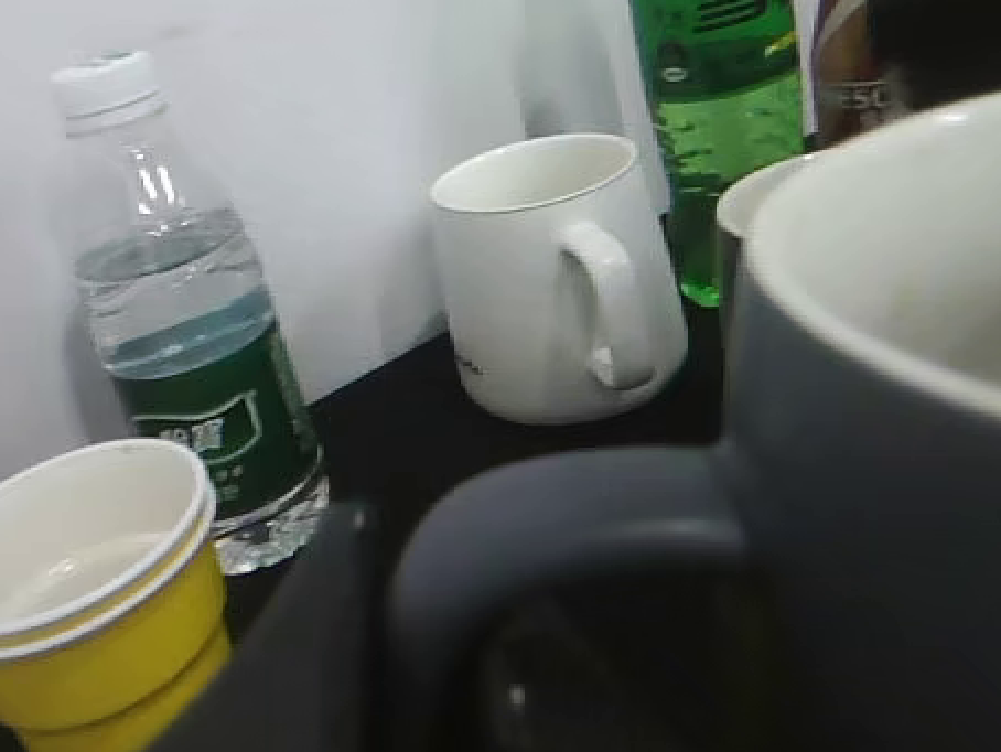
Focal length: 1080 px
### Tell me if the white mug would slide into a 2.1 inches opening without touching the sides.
no

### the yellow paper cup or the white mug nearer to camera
the yellow paper cup

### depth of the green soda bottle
15.5 inches

